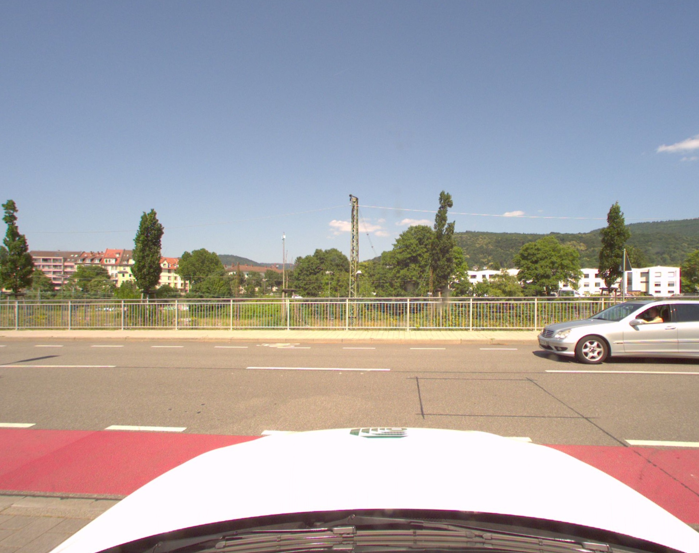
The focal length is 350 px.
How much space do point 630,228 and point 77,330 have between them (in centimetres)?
2384

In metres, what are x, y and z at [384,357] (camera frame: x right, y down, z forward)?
(0.91, 1.97, 8.60)

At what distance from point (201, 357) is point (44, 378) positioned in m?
2.90

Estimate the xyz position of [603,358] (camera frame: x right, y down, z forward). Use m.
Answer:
(5.50, 1.74, 7.16)

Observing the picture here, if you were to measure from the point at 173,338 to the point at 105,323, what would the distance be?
5246 mm

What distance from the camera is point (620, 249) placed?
13749 mm

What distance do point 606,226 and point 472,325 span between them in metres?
7.44

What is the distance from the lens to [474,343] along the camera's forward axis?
36.5 feet

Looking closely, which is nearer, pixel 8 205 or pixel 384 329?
pixel 384 329

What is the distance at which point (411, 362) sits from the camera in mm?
7730

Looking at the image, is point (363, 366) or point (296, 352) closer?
point (363, 366)

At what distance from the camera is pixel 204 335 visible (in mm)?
13561

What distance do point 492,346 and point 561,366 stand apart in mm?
3354

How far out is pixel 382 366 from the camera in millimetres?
7332

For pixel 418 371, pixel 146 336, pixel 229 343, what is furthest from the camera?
pixel 146 336

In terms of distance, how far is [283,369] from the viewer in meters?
7.26

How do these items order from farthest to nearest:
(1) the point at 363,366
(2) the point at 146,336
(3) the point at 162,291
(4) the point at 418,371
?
(3) the point at 162,291, (2) the point at 146,336, (1) the point at 363,366, (4) the point at 418,371

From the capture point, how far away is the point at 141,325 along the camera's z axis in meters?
16.1

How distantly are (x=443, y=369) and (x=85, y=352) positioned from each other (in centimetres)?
994

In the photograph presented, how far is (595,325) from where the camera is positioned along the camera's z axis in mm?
7499

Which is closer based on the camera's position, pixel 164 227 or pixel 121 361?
pixel 121 361

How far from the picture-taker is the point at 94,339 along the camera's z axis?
1359 cm

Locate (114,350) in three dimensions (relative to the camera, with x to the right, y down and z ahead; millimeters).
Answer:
(-6798, 2145, 10722)
